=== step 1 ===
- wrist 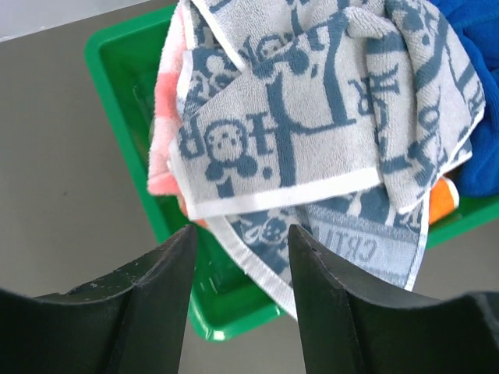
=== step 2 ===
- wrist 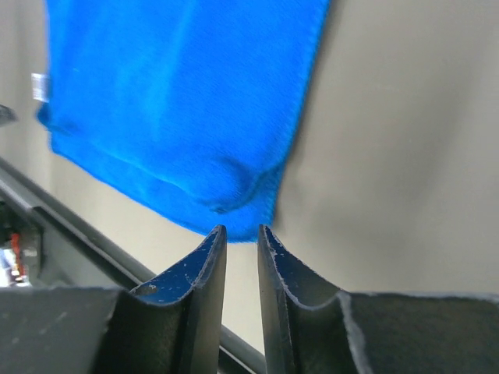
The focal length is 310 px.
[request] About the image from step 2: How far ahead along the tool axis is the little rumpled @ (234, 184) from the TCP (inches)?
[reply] 1.4 in forward.
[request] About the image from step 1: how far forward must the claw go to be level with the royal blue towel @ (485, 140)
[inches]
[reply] 4.3 in in the pointing direction.
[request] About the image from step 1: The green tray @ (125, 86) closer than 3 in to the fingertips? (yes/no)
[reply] no
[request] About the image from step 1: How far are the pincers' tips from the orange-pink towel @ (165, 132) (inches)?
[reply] Estimated at 4.0 in.
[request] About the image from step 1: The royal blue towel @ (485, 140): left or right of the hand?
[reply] Right, judging by the image.
